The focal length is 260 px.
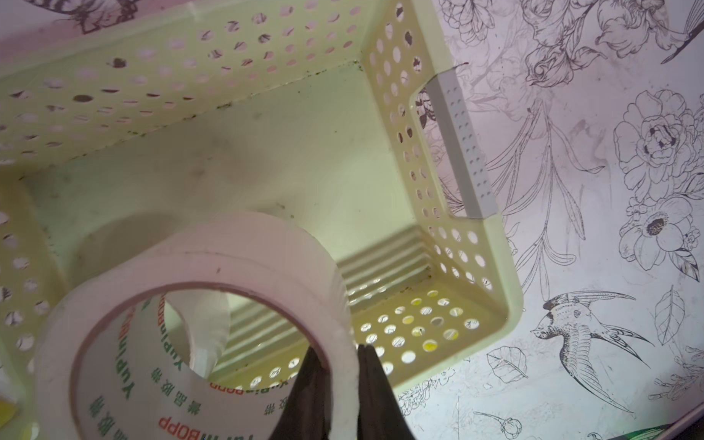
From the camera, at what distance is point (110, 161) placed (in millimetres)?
179

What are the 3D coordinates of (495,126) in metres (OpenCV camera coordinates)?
(0.131, -0.082, 0.240)

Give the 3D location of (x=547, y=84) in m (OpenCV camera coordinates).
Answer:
(0.185, -0.121, 0.248)

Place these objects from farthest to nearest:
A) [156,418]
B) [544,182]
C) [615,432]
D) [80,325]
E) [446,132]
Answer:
[615,432], [544,182], [446,132], [156,418], [80,325]

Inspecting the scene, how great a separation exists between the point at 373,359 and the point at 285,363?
140mm

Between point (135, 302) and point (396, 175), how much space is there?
0.188 metres

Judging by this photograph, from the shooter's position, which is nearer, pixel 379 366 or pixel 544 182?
pixel 379 366

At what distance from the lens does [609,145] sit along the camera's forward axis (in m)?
0.265

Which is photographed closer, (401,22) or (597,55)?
(401,22)

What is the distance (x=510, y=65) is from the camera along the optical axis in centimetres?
23.9

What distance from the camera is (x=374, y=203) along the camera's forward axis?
0.218 meters

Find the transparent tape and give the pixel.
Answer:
(210,246)

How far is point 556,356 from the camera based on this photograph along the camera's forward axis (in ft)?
0.875

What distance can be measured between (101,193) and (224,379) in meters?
0.160

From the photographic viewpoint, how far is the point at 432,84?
0.455 ft

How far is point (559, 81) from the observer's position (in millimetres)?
250

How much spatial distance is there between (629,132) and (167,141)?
428 millimetres

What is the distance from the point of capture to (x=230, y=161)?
0.640 feet
